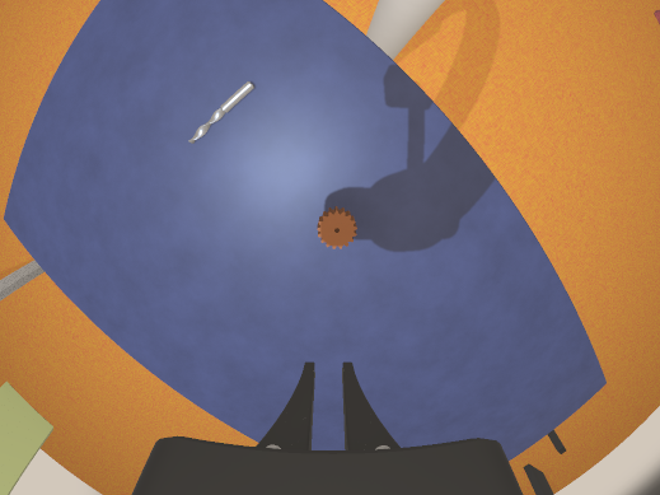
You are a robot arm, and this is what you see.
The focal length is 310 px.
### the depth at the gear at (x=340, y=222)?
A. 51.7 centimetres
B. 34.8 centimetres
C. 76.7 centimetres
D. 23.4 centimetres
B

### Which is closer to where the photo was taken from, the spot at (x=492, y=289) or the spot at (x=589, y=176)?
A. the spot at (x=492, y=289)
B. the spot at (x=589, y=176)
A

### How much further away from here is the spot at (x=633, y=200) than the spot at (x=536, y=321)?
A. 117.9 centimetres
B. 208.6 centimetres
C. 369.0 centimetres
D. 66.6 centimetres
D

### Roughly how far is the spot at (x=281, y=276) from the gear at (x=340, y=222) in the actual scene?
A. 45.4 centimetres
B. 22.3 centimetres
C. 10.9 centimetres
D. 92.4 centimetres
C

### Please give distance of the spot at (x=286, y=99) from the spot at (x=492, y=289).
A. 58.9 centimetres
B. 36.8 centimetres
B

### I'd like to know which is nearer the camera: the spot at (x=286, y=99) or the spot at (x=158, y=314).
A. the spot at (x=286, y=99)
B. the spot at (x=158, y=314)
A

